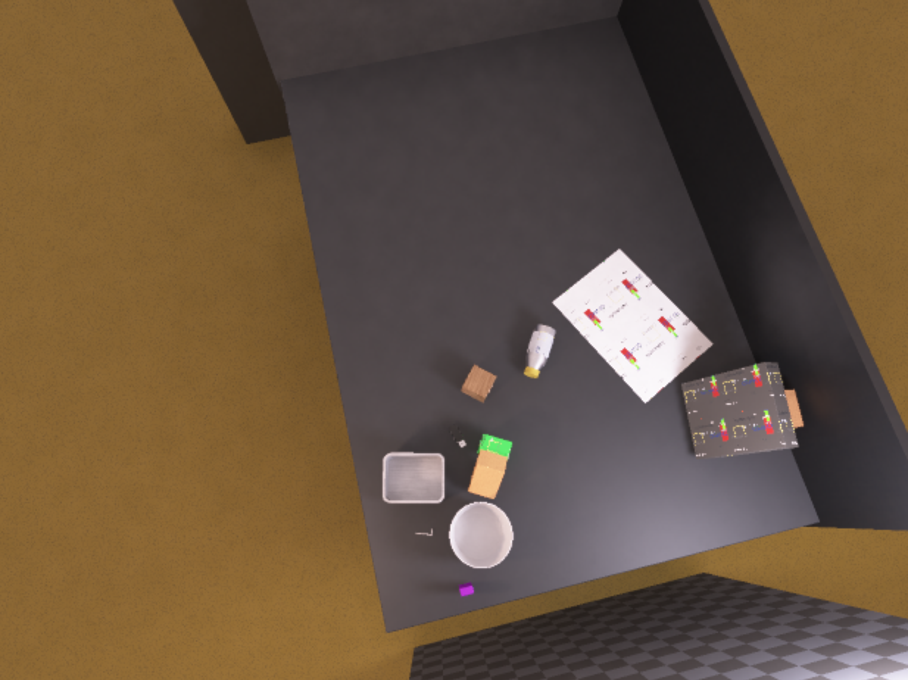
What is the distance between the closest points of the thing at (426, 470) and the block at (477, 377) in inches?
~5.8 inches.
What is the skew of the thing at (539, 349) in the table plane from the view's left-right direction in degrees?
~71°.
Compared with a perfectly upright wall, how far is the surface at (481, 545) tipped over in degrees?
~90°.
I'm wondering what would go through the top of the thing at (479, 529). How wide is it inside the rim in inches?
~4.6 inches.
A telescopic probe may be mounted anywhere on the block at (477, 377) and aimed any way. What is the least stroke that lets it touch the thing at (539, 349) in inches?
~2.5 inches.
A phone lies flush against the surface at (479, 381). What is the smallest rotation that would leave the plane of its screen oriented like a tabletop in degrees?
~0°.
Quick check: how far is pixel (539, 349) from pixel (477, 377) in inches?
~5.8 inches.
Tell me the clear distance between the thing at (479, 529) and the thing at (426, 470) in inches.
~1.5 inches.
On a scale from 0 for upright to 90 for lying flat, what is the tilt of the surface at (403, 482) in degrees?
~90°.
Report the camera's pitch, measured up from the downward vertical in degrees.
~17°.
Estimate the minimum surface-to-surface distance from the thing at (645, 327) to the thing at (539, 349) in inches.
~2.2 inches.
